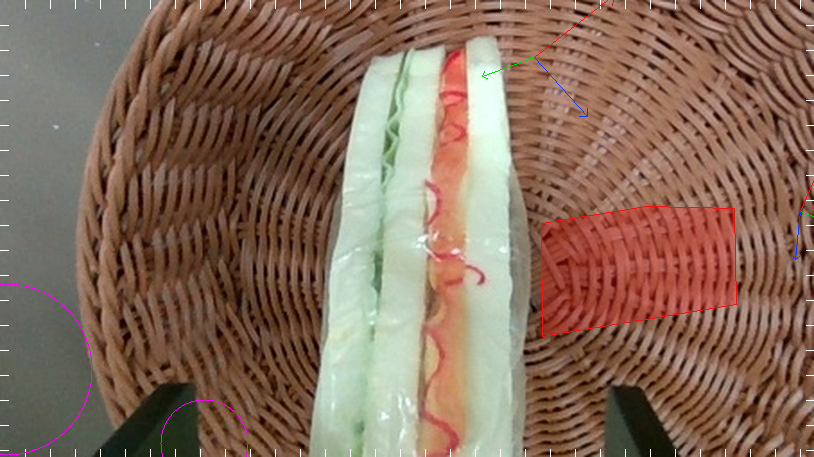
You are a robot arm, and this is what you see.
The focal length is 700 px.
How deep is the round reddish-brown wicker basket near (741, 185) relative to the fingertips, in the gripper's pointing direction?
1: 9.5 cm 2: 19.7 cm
1
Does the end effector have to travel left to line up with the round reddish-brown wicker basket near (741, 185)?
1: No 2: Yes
1
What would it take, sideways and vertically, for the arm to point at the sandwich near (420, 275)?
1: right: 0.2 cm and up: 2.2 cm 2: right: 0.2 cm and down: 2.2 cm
1
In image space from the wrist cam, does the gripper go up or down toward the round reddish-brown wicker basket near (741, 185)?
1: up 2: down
1
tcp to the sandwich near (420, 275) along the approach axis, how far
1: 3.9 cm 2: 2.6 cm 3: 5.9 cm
2
